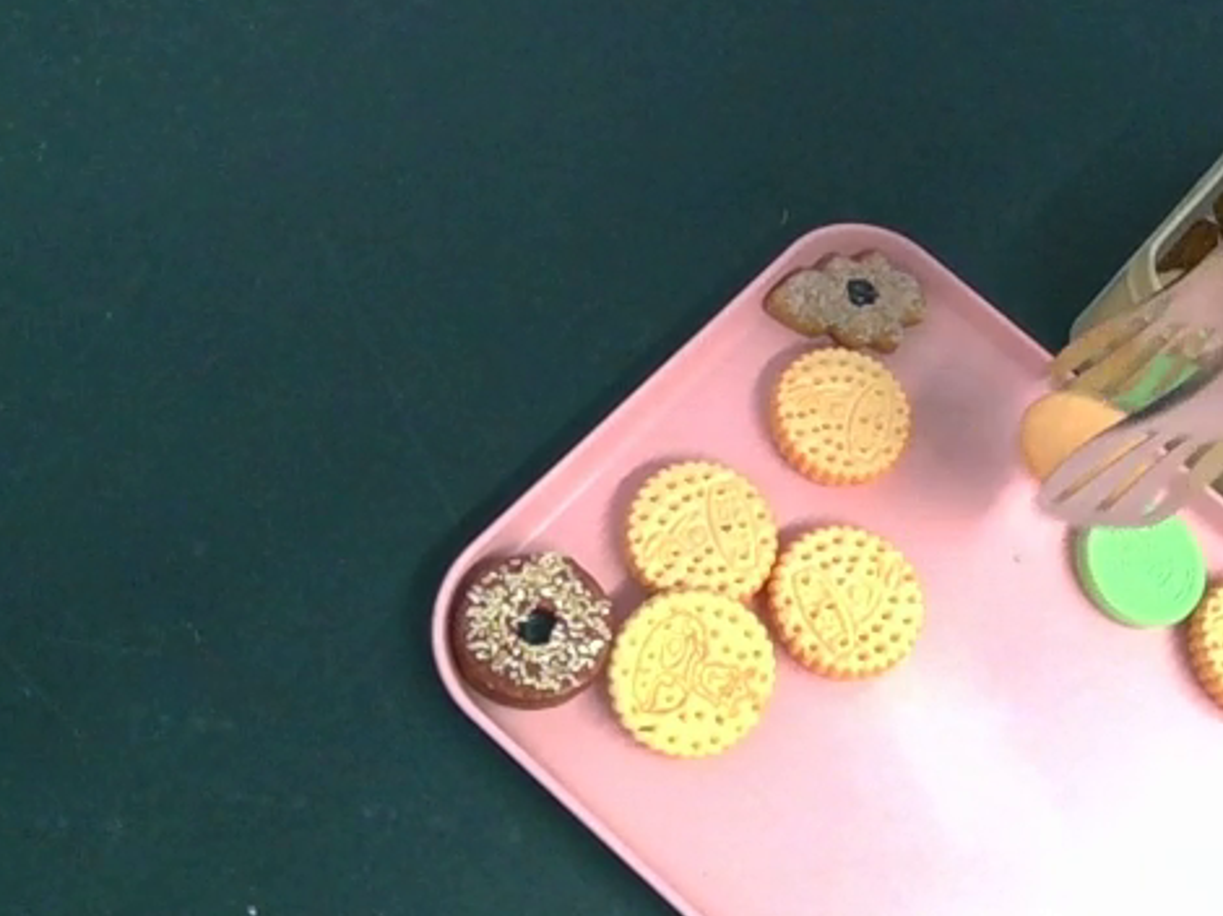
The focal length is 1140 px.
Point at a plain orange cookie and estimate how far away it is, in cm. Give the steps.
Location: (698, 516)
Edge pixels: (629, 521), (777, 534)
Size in pixels = √((777 − 629)² + (534 − 521)²) = 149 px
Actual size ≈ 4.5 cm
Depth = focal length × actual size ÷ size in pixels = 1140 × 4.5 ÷ 149 = 34.4 cm
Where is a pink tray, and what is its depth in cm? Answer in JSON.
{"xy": [997, 808], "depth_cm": 33.8}
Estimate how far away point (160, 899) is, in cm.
28.6
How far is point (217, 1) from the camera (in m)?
0.399
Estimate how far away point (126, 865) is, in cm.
28.8
